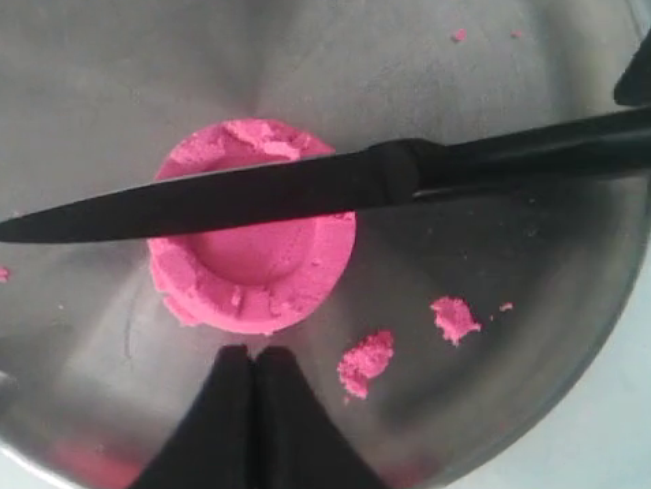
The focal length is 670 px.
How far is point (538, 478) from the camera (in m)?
0.208
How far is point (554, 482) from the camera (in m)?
0.208
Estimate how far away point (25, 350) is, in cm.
21.4
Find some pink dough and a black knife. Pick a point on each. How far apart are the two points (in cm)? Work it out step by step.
Pink dough: at (365, 362), depth ≈ 21.1 cm
Black knife: at (392, 172), depth ≈ 17.4 cm
Difference in the image plane ≈ 5.7 cm
Depth difference = 21.1 - 17.4 = 3.7 cm
Total distance = √(difference in the image plane² + depth difference²) = √(5.7² + 3.7²) = 6.8 cm
